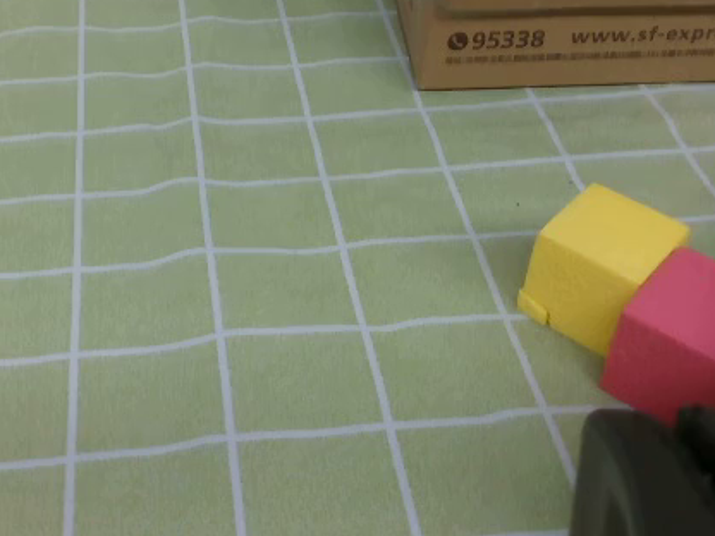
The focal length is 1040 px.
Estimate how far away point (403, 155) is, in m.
0.414
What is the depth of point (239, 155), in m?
0.414
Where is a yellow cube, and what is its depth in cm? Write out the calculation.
Location: (605, 243)
Opposite edges: (549, 325), (637, 203)
Size in the image = √((637 - 549)² + (325 - 203)²) = 150 px
True size ≈ 4.8 cm
Distance = focal length · true size / size in the image = 1040 · 4.8 / 150 = 33.3 cm
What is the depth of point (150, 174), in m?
0.406
